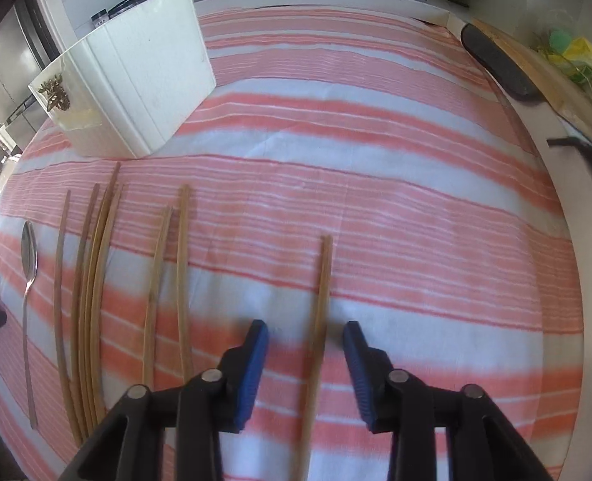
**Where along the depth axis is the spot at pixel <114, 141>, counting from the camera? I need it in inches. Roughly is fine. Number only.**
7

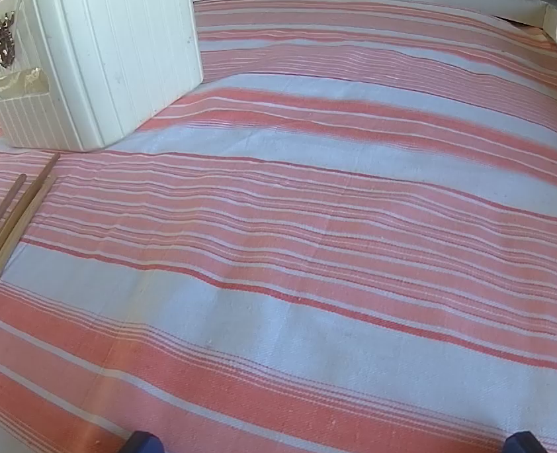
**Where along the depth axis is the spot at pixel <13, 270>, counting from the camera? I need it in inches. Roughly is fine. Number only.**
7

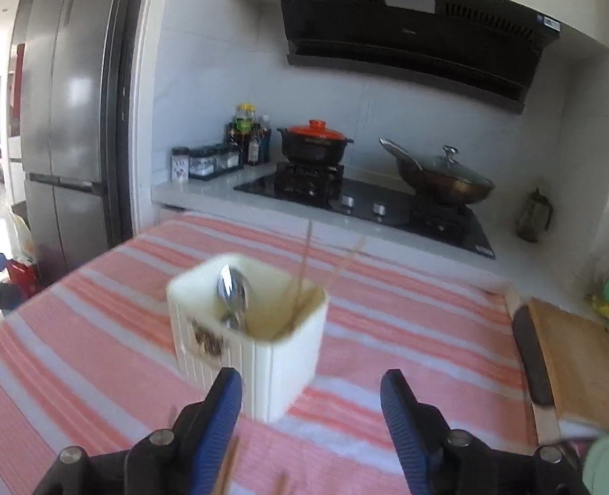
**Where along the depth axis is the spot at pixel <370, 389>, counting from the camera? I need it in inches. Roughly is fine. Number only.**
15

